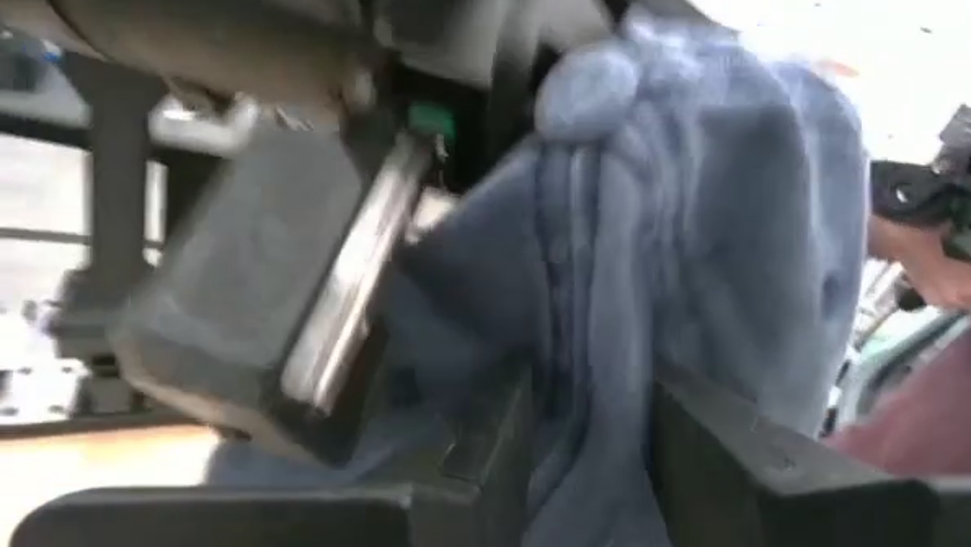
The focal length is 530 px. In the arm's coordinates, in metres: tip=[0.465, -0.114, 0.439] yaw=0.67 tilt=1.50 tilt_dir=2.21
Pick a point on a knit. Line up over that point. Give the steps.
Knit: pixel (604, 302)
Spot straight below the gripper: (575, 364)
Offset right in the picture ≈ -0.004 m
Offset up in the picture ≈ -0.013 m (measured in the arm's xy plane; from this camera angle, the point appears above the landing spot)
Picture right, in the arm's axes = (cos(yaw), sin(yaw)) = (cos(0.67), sin(0.67)) = (0.784, 0.621)
Picture up, in the arm's axes = (-sin(yaw), cos(yaw)) = (-0.621, 0.784)
Move = offset right × picture right + offset up × picture up = -0.004 × (0.784, 0.621) + (-0.013) × (-0.621, 0.784) = (0.005, -0.013) m
Target = tip + move = (0.465, -0.114) + (0.005, -0.013) = (0.470, -0.127) m
Distance to move = √(0.005² + (-0.013)²) = 0.014 m
Lined up to begin with (within 0.02 m)? 0.014 < 0.02, so yes
